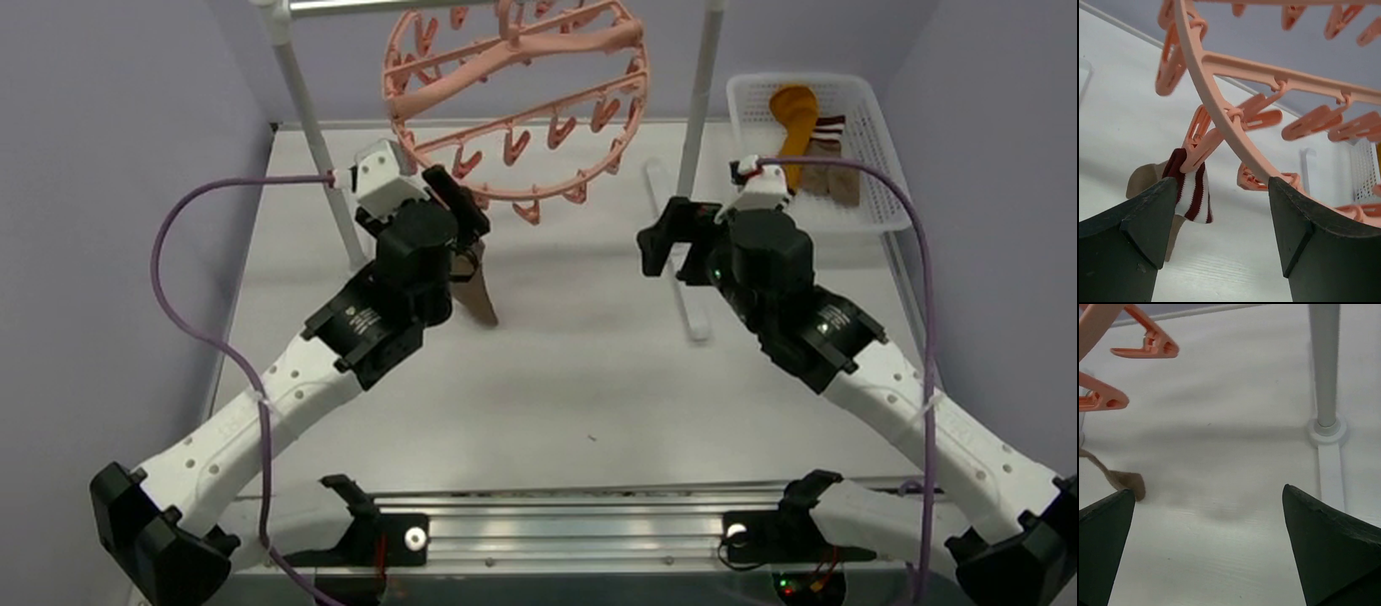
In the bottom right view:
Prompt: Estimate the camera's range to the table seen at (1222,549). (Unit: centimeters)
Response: 39.2 centimeters

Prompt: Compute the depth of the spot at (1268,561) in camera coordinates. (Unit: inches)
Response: 14.5 inches

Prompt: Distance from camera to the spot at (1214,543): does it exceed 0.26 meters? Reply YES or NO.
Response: YES

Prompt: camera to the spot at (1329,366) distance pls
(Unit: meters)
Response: 0.261 meters

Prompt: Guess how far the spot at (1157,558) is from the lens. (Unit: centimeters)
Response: 41.3 centimeters

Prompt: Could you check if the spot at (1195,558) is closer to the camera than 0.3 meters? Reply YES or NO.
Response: NO

